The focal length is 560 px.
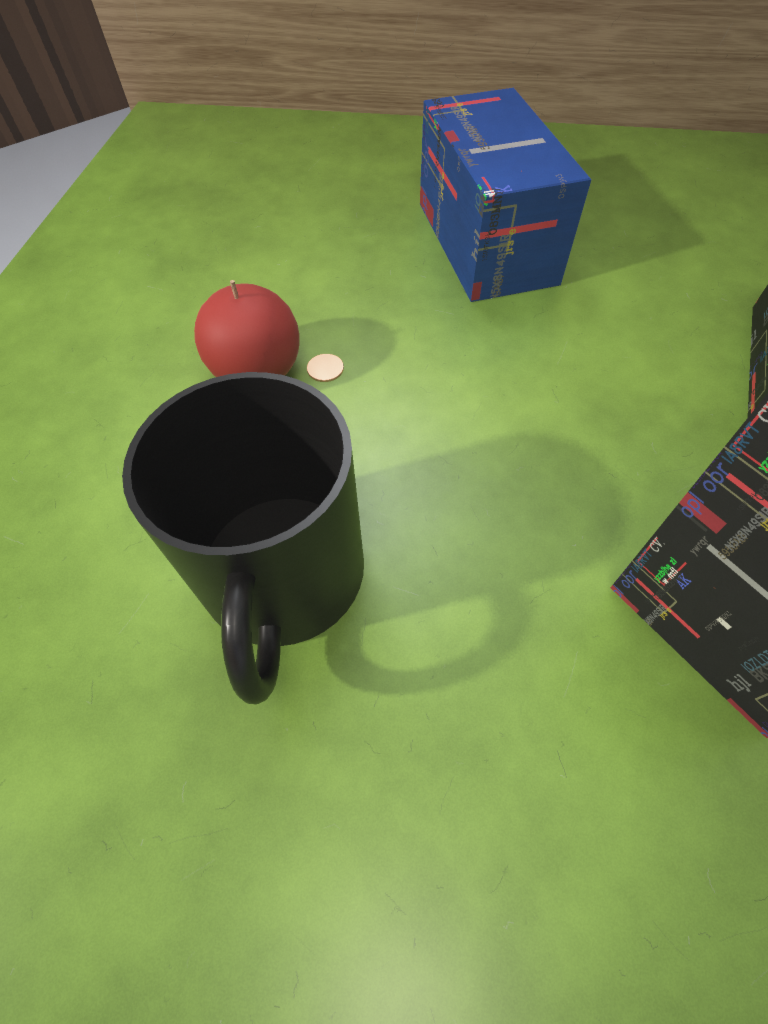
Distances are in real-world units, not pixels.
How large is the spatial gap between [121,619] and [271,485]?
0.318 ft

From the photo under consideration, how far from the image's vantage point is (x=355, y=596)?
10.71 inches

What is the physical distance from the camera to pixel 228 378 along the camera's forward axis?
0.732 ft

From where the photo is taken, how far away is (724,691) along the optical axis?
0.796ft

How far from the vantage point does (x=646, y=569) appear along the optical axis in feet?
0.796

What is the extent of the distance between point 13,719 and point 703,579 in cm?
29.7

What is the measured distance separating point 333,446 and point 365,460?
3.28 inches

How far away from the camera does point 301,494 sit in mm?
294

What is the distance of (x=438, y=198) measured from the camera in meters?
0.403

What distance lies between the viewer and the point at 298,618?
238 mm

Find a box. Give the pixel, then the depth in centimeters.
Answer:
[499,192], 32.5 centimeters

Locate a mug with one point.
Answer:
[246,492]

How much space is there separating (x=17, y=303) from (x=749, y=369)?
19.47 inches

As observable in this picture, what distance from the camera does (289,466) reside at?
27.4 centimetres

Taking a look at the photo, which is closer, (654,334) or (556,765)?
(556,765)

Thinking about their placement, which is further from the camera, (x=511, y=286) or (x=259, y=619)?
(x=511, y=286)

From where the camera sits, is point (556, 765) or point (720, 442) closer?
point (556, 765)

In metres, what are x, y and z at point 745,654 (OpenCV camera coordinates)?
(0.143, 0.056, 0.220)

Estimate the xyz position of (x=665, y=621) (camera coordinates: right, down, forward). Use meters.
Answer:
(0.127, 0.049, 0.251)
